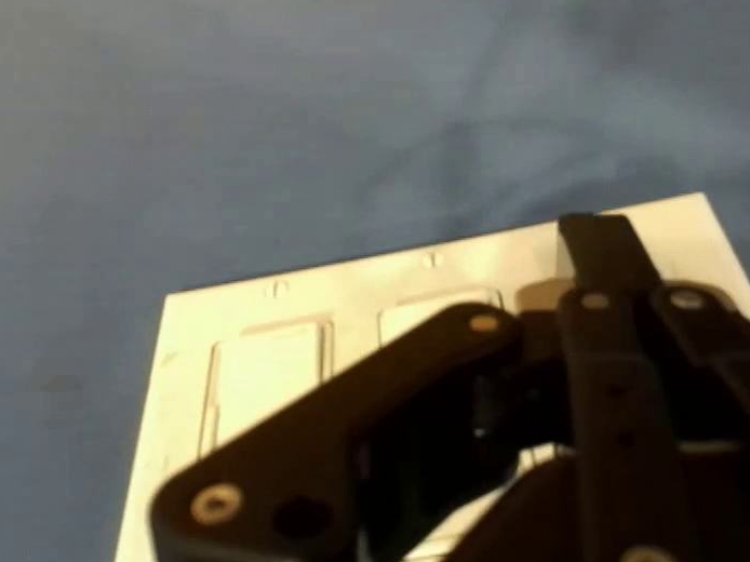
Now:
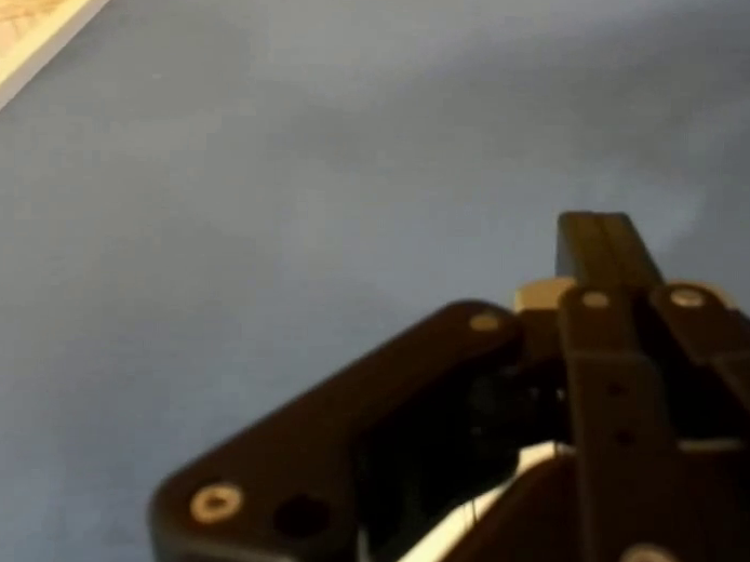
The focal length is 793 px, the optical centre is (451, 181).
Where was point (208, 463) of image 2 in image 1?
on the gripper
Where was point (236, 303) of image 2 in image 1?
[176, 113]
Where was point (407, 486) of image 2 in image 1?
on the gripper
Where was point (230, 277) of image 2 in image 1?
[167, 85]
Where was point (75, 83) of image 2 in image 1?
out of view
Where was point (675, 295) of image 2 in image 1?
on the gripper
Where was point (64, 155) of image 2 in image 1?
out of view
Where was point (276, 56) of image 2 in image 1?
out of view
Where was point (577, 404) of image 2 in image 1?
on the gripper
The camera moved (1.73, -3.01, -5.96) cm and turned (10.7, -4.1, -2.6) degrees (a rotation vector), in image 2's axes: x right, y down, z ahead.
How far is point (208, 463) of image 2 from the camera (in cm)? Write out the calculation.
Match in image 1: it moves with the camera, so can't triangulate
Depth by eye ≈ 9.1 cm
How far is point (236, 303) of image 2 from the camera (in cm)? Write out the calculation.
Match in image 1: (176, 113)
Lens distortion: small
Without the rotation = (176, 113) rotated by (-10.7, 4.1, 2.6) degrees = (238, 251)
Shift in y = 251 − 303 = -52 px
Pixels from centre = 251 − 181 = 70 px
Depth = (focal length × move down − pixels from centre × move ahead) / shift = (793 × (-3.01) − 70 × (-5.96)) / (-52) = (-2386.93 − (-417.2)) / (-52) = -1969.73 / (-52) = 37.9 cm
